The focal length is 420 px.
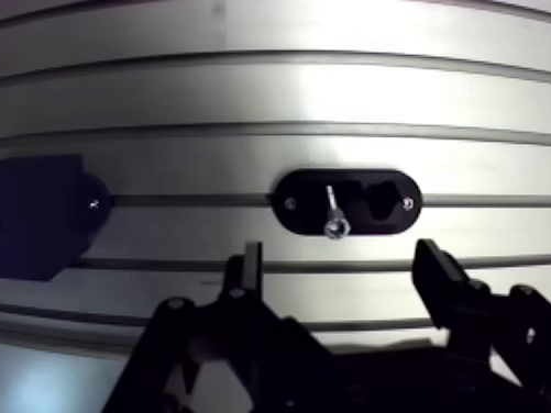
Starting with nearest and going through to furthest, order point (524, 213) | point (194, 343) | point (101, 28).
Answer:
point (194, 343), point (101, 28), point (524, 213)

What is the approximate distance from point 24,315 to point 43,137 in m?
0.163

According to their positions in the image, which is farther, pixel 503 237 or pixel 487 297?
pixel 503 237

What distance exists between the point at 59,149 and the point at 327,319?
0.796ft

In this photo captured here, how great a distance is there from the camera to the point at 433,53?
26.9cm

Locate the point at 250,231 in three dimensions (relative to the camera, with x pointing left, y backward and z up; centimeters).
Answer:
(1.8, -30.0, -1.8)

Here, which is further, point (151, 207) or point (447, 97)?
point (151, 207)

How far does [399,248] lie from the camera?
0.301 meters

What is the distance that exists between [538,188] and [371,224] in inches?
5.73

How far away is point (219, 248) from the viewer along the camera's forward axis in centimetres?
30.4

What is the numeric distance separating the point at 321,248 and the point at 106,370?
0.209 metres

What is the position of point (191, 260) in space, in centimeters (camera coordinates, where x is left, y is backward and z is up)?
(6.2, -31.1, -4.1)

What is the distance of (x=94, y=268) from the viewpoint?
0.311 m

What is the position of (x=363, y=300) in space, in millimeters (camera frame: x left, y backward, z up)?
(-67, -310, -71)

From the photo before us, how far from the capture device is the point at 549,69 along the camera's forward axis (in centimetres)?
26.8

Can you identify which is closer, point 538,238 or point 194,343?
point 194,343

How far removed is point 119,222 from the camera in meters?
0.301

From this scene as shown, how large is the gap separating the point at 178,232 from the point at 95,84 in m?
0.126

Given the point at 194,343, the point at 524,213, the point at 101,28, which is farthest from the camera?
the point at 524,213

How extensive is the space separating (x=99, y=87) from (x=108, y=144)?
43mm

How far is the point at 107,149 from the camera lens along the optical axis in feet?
0.949

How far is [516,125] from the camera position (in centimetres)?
27.8

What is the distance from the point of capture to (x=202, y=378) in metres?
0.319
